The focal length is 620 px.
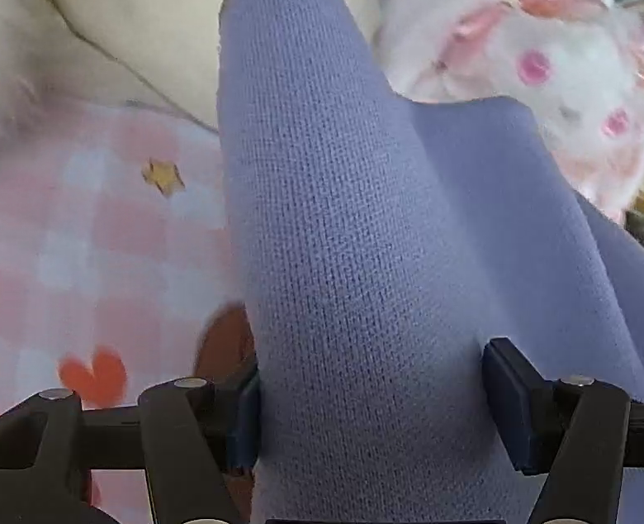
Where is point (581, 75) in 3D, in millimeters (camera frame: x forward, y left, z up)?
(303, -140, 100)

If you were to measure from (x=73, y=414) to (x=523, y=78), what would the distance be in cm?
29.2

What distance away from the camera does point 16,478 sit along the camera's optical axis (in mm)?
72

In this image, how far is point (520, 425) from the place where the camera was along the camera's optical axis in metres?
0.105

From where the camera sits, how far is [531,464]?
102 mm

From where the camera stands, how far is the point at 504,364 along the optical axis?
0.392 feet

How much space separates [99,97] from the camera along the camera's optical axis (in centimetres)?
28.5

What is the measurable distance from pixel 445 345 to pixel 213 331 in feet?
0.457

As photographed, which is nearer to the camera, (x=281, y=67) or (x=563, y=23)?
(x=281, y=67)

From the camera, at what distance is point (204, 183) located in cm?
29.2

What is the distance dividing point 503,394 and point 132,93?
248mm

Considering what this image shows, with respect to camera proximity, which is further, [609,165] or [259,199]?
[609,165]

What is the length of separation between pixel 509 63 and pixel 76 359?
0.841 ft

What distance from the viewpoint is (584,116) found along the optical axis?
1.035 feet

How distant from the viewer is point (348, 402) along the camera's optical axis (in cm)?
11.8

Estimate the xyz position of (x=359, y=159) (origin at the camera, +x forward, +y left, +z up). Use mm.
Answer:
(135, -8, 22)

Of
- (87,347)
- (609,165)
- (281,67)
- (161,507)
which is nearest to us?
(161,507)

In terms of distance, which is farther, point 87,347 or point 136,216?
point 136,216

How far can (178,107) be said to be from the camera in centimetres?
30.7

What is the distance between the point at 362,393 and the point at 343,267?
26 mm

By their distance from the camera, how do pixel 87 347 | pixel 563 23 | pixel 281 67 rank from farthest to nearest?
pixel 563 23, pixel 87 347, pixel 281 67

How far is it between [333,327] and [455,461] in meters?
0.037

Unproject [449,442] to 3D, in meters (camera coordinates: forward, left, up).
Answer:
(0.119, -0.025, -0.037)
